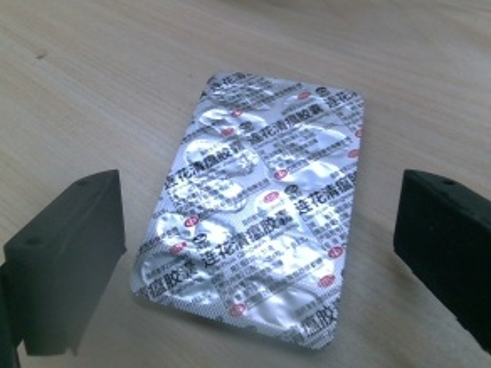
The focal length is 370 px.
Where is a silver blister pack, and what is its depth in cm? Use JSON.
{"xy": [241, 262], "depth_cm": 10.3}
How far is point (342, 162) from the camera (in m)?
0.12
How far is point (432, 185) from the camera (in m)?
0.08
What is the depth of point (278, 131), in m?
0.12
